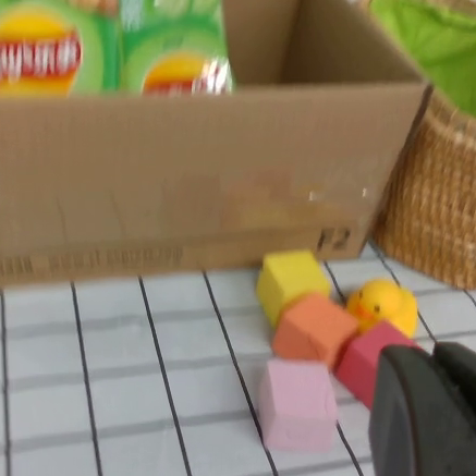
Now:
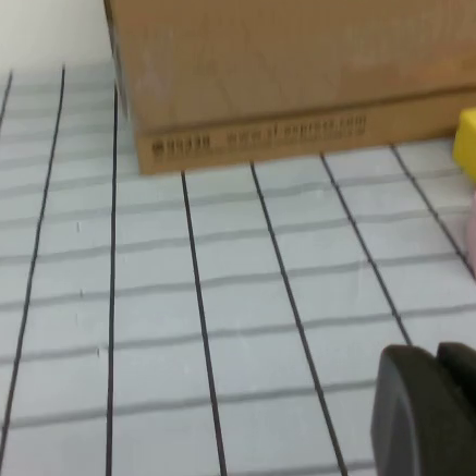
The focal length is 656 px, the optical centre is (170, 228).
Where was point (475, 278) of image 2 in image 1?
[263, 443]
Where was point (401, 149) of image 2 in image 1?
[212, 278]
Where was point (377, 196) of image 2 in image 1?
[187, 336]
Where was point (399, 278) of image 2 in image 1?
[198, 440]
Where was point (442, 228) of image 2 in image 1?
[240, 379]
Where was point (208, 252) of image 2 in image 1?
[21, 401]
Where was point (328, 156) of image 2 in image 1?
[146, 280]
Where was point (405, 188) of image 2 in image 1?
[212, 328]
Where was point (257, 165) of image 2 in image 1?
[78, 286]
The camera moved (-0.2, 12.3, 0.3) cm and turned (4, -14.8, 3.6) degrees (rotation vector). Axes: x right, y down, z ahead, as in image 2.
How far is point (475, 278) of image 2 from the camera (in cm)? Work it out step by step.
In image 1: (263, 443)
Lens distortion: small
With the camera's turn undone = (263, 443) rotated by (-4, 14.8, -3.6) degrees = (469, 502)
Disparity in y = 502 - 278 = 224 px
Pixels from centre = 502 - 228 = 274 px
Depth = (focal length * move down - pixels from centre * move ahead) / disparity = (656 * 12.3 - 274 * 0.3) / 224 = (8068.8 - 82.2) / 224 = 7986.6 / 224 = 35.7 cm
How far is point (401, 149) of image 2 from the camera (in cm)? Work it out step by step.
In image 1: (212, 278)
Lens distortion: small
With the camera's turn undone = (212, 278) rotated by (-4, 14.8, -3.6) degrees = (395, 320)
Disparity in y = 320 - 149 = 171 px
Pixels from centre = 320 - 228 = 92 px
Depth = (focal length * move down - pixels from centre * move ahead) / disparity = (656 * 12.3 - 92 * 0.3) / 171 = (8068.8 - 27.6) / 171 = 8041.2 / 171 = 47.0 cm
